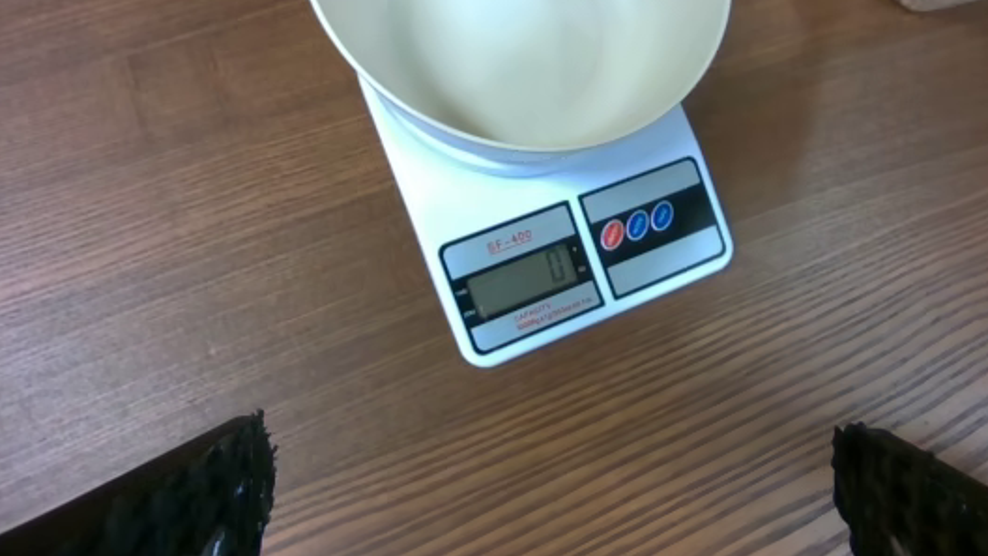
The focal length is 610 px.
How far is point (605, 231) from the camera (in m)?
0.304
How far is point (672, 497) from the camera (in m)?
0.309
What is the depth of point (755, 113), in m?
0.355
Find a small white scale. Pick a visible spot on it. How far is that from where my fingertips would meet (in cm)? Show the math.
Where the fingertips would meet: at (562, 453), depth: about 9.5 cm
Small white scale: at (560, 246), depth: about 29.7 cm
Forward = object depth - fingertip depth = 29.7 - 9.5 = 20.2 cm
Right of the fingertips: about -0.3 cm
Down from the fingertips: about -3.0 cm
Distance = sqrt(forward^2 + right^2 + down^2) = sqrt(20.2^2 + (-0.3)^2 + (-3.0)^2) = 20.4 cm
